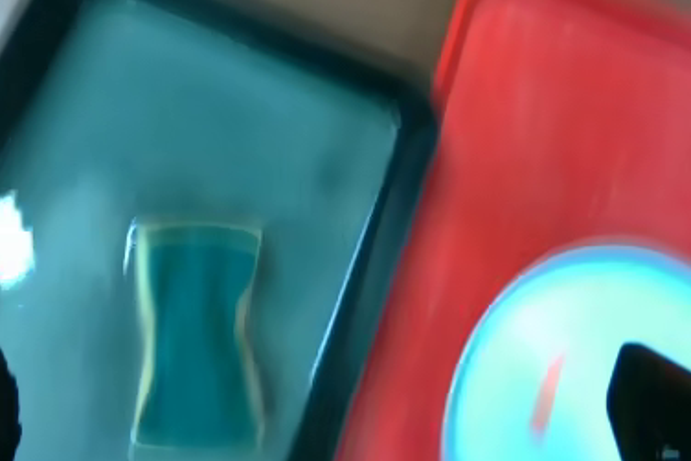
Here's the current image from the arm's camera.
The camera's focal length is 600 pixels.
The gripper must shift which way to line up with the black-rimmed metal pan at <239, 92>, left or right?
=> left
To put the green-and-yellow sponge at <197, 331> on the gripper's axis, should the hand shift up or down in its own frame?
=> down
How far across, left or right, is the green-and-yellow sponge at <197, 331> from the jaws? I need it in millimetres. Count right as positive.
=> -50
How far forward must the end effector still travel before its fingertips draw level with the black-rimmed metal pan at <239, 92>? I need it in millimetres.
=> 209
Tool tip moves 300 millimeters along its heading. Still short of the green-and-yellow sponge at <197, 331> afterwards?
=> no
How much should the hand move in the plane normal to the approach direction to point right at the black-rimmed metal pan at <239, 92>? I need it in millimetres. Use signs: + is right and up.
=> [-36, -25]
